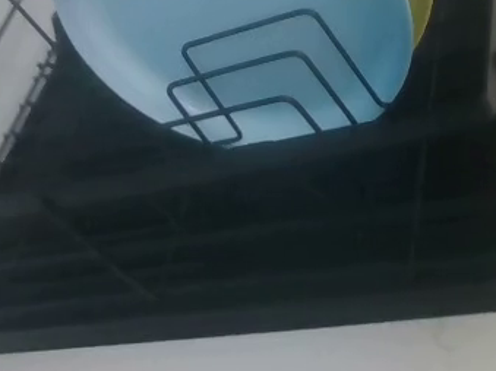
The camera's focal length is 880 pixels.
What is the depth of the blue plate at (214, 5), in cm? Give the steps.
Physical size ≈ 18.5 cm
Edge pixels: (56, 5), (407, 5)
Size in the image = 407 - 56 = 351 px
Depth = focal length · physical size / size in the image = 880 · 18.5 / 351 = 46.4 cm
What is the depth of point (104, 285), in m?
0.498
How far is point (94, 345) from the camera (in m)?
0.521
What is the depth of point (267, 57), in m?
0.482
